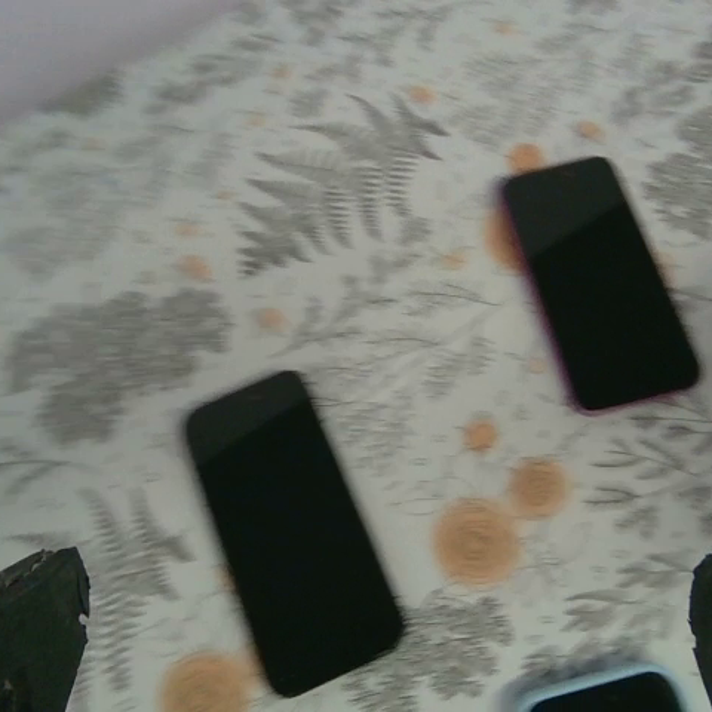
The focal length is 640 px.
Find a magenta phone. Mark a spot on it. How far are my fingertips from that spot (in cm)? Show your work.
Where the fingertips would meet: at (387, 586), depth: about 9.5 cm
Magenta phone: at (614, 325), depth: about 34.0 cm
Forward = object depth - fingertip depth = 34.0 - 9.5 = 24.5 cm
Right of the fingertips: about 12.5 cm
Down from the fingertips: about -5.0 cm
Straight-line distance = sqrt(forward^2 + right^2 + down^2) = sqrt(24.5^2 + 12.5^2 + (-5.0)^2) = 28.0 cm
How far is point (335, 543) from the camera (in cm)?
31.0
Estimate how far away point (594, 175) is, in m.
0.372
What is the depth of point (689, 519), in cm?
30.9
